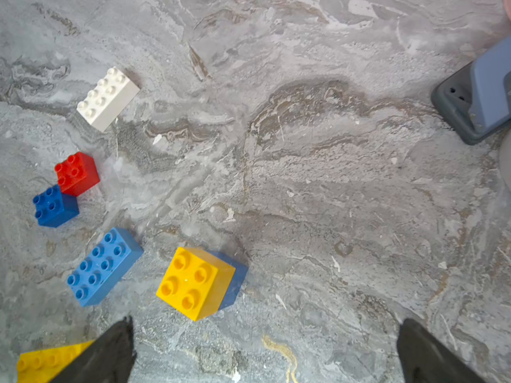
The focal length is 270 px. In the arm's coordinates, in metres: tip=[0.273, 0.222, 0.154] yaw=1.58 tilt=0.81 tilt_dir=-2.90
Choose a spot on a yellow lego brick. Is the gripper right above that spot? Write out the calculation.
Yellow lego brick: pixel (196, 280)
Spot straight below the gripper: (307, 303)
Gap right in the image ≈ -0.061 m
Gap up in the image ≈ 0.017 m
Image right, in the arm's axes = (cos(yaw), sin(yaw)) = (cos(1.58), sin(1.58)) = (-0.009, 1.000)
Image up, in the arm's axes = (-sin(yaw), cos(yaw)) = (-1.000, -0.009)
Move = gap right × image right + gap up × image up = -0.061 × (-0.009, 1.000) + 0.017 × (-1.000, -0.009) = (-0.016, -0.061) m
New position = tip + move = (0.273, 0.222) + (-0.016, -0.061) = (0.257, 0.161) m
Distance to move = √((-0.016)² + (-0.061)²) = 0.063 m
Lined up (within 0.02 m)? 0.063 ≥ 0.02, so no
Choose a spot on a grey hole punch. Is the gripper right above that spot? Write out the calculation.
Grey hole punch: pixel (501, 93)
Spot straight below the gripper: (307, 303)
Gap right in the image ≈ 0.154 m
Gap up in the image ≈ 0.144 m
Image right, in the arm's axes = (cos(yaw), sin(yaw)) = (cos(1.58), sin(1.58)) = (-0.009, 1.000)
Image up, in the arm's axes = (-sin(yaw), cos(yaw)) = (-1.000, -0.009)
Move = gap right × image right + gap up × image up = 0.154 × (-0.009, 1.000) + 0.144 × (-1.000, -0.009) = (-0.145, 0.153) m
New position = tip + move = (0.273, 0.222) + (-0.145, 0.153) = (0.128, 0.375) m
Distance to move = √((-0.145)² + 0.153²) = 0.211 m
Lined up (within 0.02 m)? 0.211 ≥ 0.02, so no
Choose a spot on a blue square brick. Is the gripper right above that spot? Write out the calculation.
Blue square brick: pixel (115, 254)
Spot straight below the gripper: (307, 303)
Gap right in the image ≈ -0.173 m
Gap up in the image ≈ 0.036 m
Image right, in the arm's axes = (cos(yaw), sin(yaw)) = (cos(1.58), sin(1.58)) = (-0.009, 1.000)
Image up, in the arm's axes = (-sin(yaw), cos(yaw)) = (-1.000, -0.009)
Move = gap right × image right + gap up × image up = -0.173 × (-0.009, 1.000) + 0.036 × (-1.000, -0.009) = (-0.034, -0.173) m
New position = tip + move = (0.273, 0.222) + (-0.034, -0.173) = (0.239, 0.049) m
Distance to move = √((-0.034)² + (-0.173)²) = 0.176 m
Lined up (within 0.02 m)? 0.176 ≥ 0.02, so no
